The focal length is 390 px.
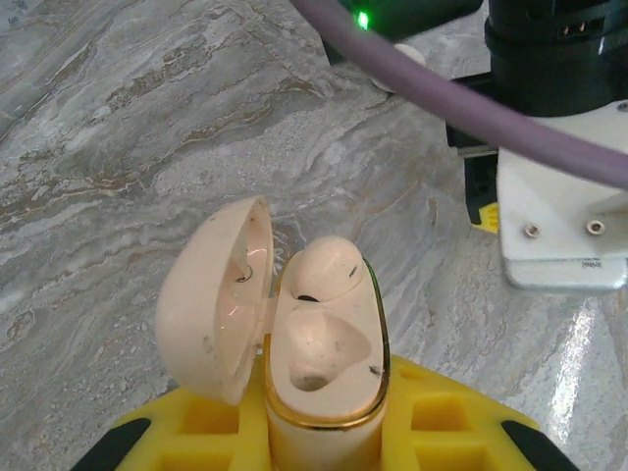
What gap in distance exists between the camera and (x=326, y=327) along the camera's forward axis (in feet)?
0.240

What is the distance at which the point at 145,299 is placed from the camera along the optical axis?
27.1 centimetres

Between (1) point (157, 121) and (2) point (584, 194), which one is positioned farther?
(1) point (157, 121)

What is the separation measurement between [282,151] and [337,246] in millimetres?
252

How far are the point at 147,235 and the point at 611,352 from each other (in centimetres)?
32.5

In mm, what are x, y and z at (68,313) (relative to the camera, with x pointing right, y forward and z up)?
(-178, 271, -55)

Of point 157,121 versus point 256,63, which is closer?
point 157,121

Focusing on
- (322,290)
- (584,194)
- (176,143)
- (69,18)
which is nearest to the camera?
(322,290)

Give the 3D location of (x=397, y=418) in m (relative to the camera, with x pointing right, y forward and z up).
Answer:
(0.013, 0.061, -0.029)

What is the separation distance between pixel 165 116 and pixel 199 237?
0.323 m

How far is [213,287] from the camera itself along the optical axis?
0.059 meters

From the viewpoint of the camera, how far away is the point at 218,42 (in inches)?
15.42

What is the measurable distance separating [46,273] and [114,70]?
0.717ft

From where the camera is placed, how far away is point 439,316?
252 millimetres

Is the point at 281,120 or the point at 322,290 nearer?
the point at 322,290

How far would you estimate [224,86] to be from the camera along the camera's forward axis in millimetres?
362

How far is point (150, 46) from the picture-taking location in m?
0.397

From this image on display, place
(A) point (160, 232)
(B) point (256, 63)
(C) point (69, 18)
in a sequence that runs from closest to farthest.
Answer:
(A) point (160, 232) < (B) point (256, 63) < (C) point (69, 18)

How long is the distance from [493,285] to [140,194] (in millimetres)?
276

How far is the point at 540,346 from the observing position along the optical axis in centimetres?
23.8

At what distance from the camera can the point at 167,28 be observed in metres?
0.408

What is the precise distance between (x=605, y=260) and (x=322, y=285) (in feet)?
0.371

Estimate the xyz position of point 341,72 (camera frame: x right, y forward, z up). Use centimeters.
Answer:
(2.2, 35.9, 15.3)
